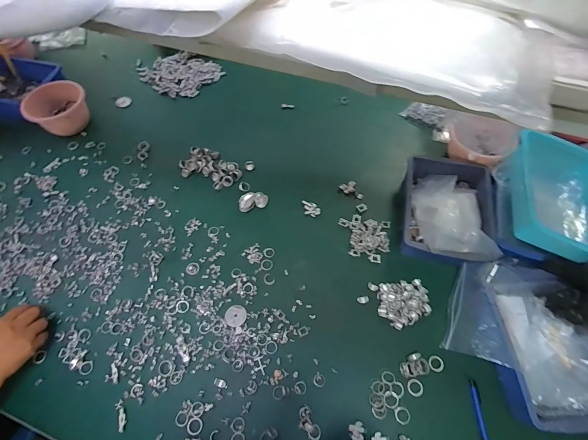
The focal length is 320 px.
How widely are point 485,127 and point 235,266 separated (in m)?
0.657

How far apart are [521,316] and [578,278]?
11.3cm

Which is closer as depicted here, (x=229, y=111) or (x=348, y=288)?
(x=348, y=288)

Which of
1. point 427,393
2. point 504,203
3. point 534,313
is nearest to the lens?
point 427,393

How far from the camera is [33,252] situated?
68.6 centimetres

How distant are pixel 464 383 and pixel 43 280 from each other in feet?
2.737

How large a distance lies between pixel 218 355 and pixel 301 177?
439mm

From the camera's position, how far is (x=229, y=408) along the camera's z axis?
540 mm

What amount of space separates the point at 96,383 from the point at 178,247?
0.282 metres

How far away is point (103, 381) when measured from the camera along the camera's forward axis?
56.0 centimetres

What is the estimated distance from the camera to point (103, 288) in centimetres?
64.7

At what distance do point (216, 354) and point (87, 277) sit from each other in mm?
323

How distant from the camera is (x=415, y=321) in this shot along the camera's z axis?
1.976ft

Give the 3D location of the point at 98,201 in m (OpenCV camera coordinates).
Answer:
(-0.462, -0.044, 0.750)

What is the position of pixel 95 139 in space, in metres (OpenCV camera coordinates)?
(-0.530, -0.215, 0.849)

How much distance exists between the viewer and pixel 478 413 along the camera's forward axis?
1.724ft

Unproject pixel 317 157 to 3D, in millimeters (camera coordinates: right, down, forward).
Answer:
(59, -161, 815)

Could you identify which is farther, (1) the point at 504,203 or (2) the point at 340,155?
(2) the point at 340,155

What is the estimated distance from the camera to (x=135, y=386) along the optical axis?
1.831 feet

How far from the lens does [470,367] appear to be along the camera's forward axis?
0.572 metres

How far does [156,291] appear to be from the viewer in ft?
2.115

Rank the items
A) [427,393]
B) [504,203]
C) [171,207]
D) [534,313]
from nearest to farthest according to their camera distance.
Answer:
[427,393]
[534,313]
[504,203]
[171,207]

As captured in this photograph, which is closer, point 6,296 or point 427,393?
point 427,393
